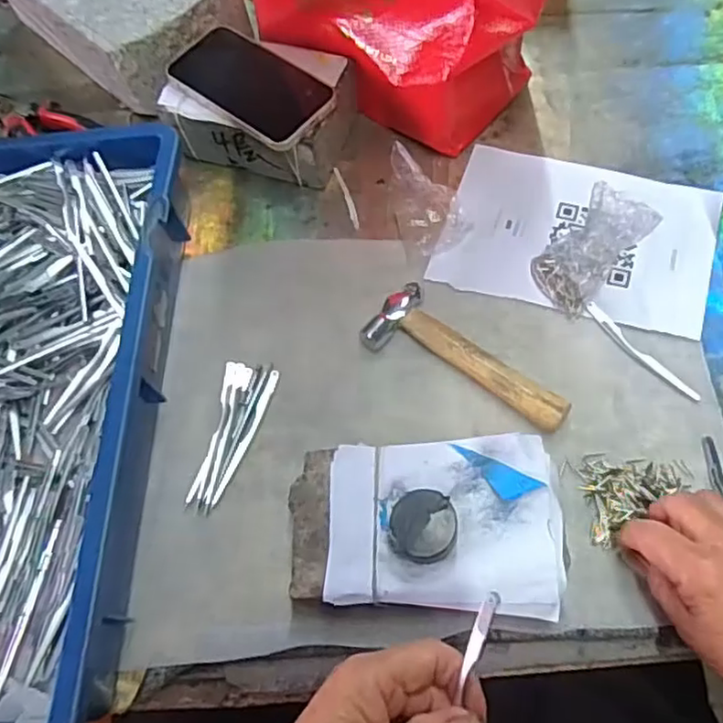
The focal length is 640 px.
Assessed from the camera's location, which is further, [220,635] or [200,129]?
[200,129]

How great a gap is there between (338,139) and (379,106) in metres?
0.05

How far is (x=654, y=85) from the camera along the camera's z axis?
555 mm

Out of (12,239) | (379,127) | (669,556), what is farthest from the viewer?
(379,127)

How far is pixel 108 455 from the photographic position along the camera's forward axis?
0.39m

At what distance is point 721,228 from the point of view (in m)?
0.48

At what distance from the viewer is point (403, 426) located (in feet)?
1.51

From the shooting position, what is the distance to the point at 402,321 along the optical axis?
1.559 feet

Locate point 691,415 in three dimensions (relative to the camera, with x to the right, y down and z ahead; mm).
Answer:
(228, 37, 428)

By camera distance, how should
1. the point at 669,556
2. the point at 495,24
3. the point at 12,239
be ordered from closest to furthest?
1. the point at 669,556
2. the point at 495,24
3. the point at 12,239

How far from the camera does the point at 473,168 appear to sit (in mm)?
529

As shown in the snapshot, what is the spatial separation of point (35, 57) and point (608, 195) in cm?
58.4

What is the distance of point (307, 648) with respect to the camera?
391 millimetres

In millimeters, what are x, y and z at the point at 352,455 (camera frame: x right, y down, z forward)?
(-5, 59, 408)

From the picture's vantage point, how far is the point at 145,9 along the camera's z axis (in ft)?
1.81

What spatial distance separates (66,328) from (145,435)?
0.11m

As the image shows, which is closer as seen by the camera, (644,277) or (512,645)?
(512,645)

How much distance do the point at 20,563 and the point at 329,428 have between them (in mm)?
215

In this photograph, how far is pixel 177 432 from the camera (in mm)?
466

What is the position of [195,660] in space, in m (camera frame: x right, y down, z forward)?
(-0.099, 0.179, 0.399)

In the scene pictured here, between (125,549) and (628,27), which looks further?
(628,27)

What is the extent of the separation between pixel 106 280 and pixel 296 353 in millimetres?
151

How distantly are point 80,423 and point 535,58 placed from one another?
502mm
